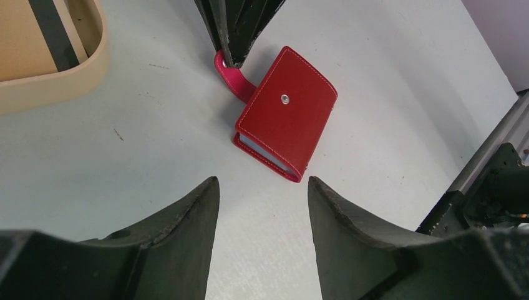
(1) If one arm comes in from the left edge of the photo and another from the right, which arm is nearer to the tan dish near 32,92, right or left?
Solution: left
(2) Which half of the photo could you skip when looking for the part of the tan dish near 32,92, left or right?
Solution: right
